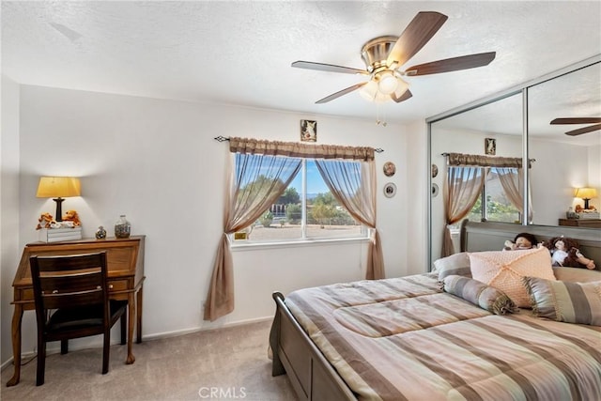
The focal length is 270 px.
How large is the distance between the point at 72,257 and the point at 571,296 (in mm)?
3541

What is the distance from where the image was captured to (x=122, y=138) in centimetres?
277

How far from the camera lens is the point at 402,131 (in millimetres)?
3920

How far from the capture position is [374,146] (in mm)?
3746

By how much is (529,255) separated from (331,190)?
2058 millimetres

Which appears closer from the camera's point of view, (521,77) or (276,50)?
(276,50)

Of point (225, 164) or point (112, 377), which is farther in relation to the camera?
point (225, 164)

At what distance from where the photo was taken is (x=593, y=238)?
214 cm

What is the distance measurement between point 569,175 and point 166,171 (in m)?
3.89

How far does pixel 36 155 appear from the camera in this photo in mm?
2521

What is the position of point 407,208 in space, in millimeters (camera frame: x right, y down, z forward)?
(1579, 125, 3926)

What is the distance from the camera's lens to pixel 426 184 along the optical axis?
363cm

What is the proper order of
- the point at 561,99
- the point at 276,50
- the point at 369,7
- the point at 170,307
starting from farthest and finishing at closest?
1. the point at 170,307
2. the point at 561,99
3. the point at 276,50
4. the point at 369,7

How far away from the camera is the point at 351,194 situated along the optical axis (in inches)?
141

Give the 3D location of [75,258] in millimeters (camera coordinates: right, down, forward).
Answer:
(-1745, 452, 2057)

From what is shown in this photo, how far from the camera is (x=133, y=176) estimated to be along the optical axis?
110 inches

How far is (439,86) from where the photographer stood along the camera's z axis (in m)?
2.59

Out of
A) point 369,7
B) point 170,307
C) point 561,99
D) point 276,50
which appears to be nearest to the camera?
point 369,7

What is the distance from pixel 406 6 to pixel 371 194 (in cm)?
242

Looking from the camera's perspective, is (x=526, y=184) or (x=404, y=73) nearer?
(x=404, y=73)

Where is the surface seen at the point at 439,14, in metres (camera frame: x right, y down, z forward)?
(0.63, -0.84, 1.20)

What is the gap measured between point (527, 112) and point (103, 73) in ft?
12.8

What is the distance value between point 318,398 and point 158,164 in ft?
8.63
